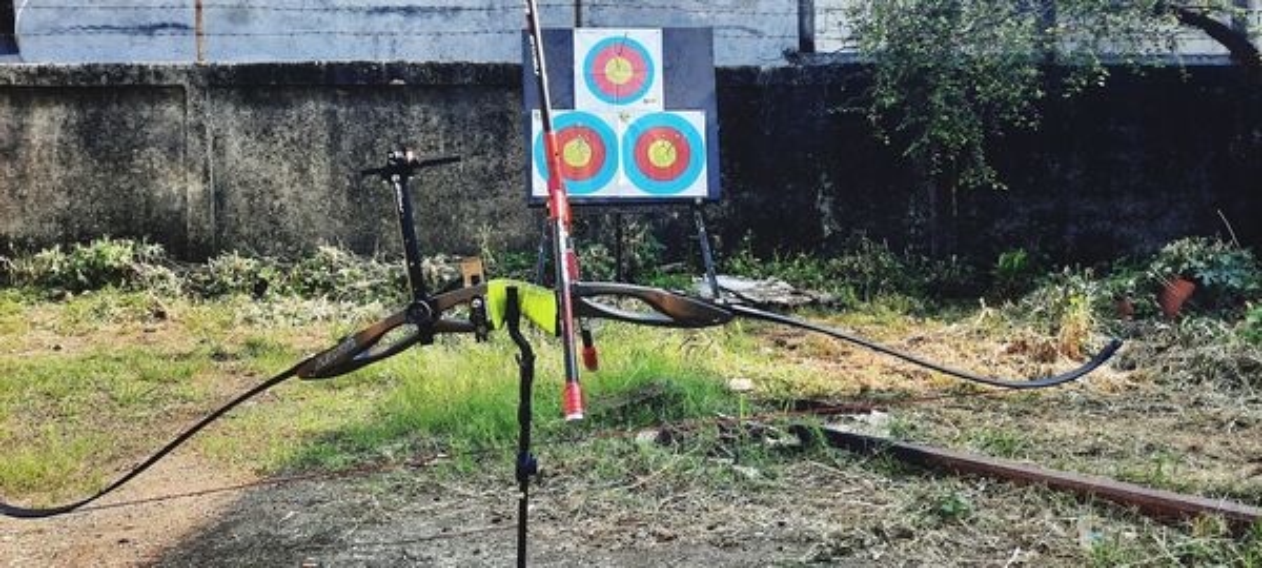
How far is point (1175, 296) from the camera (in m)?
5.707
